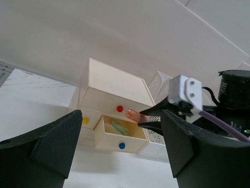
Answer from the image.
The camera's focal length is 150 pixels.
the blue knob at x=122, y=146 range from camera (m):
0.455
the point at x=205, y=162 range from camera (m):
0.066
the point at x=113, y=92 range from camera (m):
0.425
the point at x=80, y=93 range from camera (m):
0.453
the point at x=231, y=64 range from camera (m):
0.891
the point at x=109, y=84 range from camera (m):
0.445
